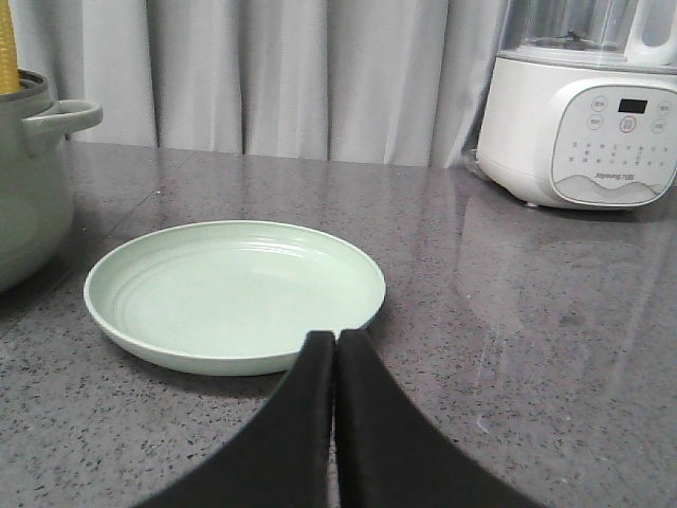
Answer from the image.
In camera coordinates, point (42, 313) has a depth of 35.1 cm.
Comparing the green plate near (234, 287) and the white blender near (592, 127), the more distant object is the white blender.
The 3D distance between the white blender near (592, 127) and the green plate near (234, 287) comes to 42.3 cm.
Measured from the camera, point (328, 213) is 57.6 cm away.
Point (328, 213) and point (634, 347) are 31.7 cm apart.
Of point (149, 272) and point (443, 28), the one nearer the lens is point (149, 272).
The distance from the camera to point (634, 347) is 36.9 cm.
